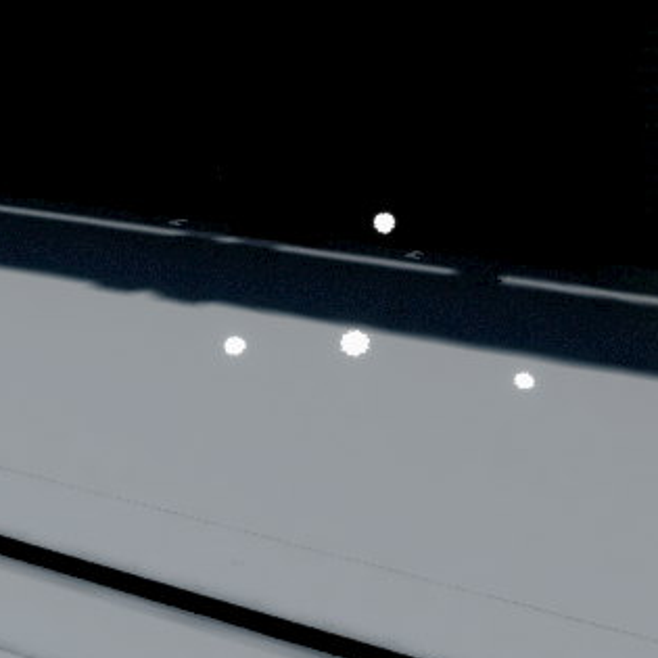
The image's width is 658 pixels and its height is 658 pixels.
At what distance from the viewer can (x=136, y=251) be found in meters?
6.64

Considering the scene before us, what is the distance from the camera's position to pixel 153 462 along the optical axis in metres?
3.92

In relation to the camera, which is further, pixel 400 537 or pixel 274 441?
pixel 274 441

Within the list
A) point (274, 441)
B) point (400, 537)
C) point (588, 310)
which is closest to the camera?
point (400, 537)

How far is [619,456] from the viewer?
3538 mm

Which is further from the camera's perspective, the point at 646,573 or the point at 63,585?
the point at 63,585

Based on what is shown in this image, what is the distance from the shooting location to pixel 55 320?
5529 mm

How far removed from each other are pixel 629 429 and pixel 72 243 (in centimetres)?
542

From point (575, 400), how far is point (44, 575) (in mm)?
3090

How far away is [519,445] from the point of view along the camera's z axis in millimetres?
3723

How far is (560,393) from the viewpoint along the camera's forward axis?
413 centimetres

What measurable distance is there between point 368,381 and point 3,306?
10.3 ft

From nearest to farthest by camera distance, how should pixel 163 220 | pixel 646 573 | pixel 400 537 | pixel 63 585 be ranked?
pixel 646 573 < pixel 400 537 < pixel 63 585 < pixel 163 220

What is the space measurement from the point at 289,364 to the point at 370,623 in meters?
2.21

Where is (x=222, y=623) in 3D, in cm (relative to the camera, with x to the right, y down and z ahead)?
(-47, 137, 315)

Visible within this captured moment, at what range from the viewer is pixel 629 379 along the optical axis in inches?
164

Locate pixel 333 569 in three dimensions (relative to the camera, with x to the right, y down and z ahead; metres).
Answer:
(0.03, 1.11, 3.05)

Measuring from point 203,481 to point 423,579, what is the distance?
4.51 ft

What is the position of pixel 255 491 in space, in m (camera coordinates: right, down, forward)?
(-0.36, 0.88, 3.62)

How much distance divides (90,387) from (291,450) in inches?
60.3

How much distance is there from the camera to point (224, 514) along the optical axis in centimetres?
350

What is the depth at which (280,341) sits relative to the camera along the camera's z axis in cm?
500

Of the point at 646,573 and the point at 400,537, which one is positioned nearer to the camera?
the point at 646,573
